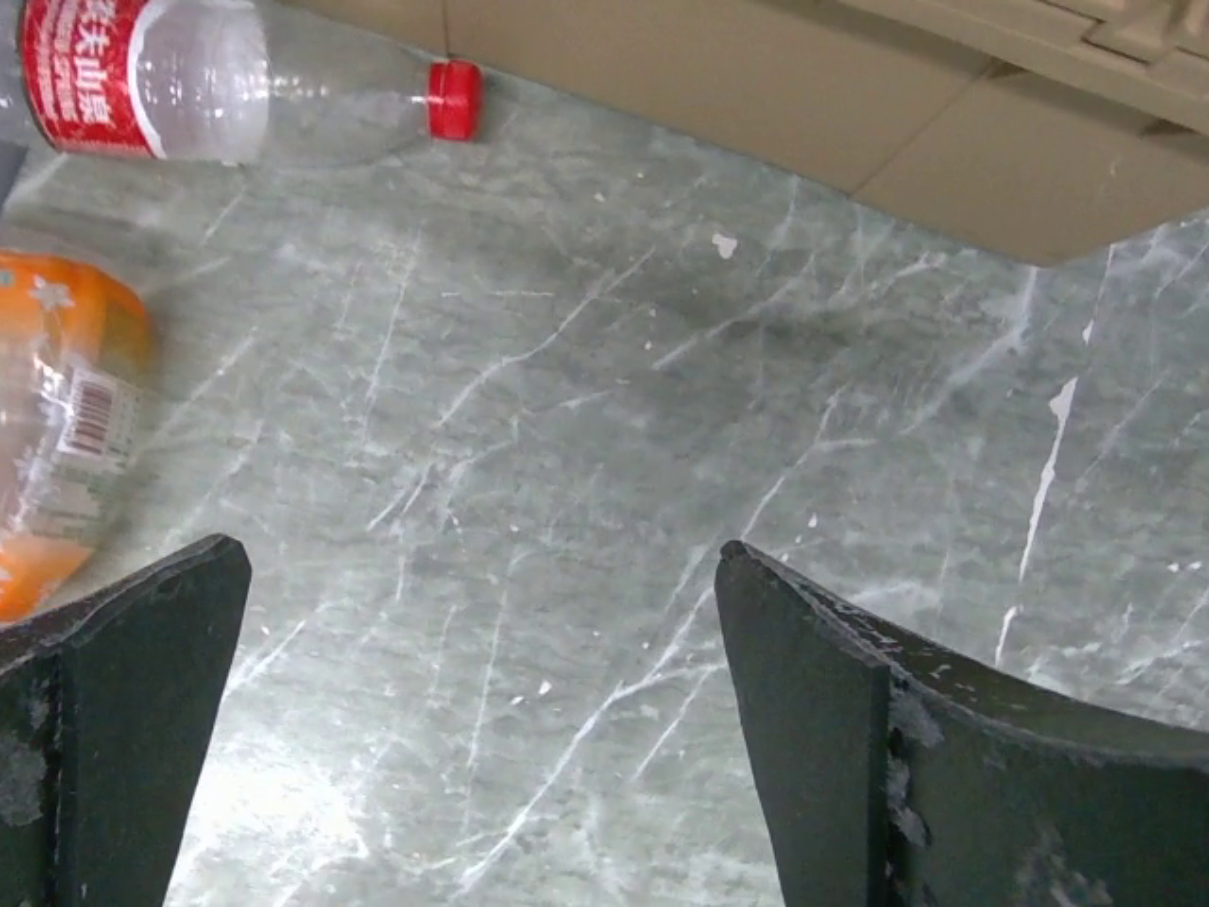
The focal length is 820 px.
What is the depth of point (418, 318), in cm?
37.8
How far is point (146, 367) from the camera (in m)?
0.365
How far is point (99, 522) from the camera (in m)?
0.340
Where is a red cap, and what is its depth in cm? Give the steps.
Location: (456, 76)
Opposite edges: (454, 61), (454, 138)
Span in the image = 138 - 61 = 77 px
True span ≈ 3.1 cm
Depth = focal length × true span / span in the image = 820 × 3.1 / 77 = 33.0 cm
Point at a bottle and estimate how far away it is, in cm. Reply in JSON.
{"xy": [182, 80], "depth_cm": 33.6}
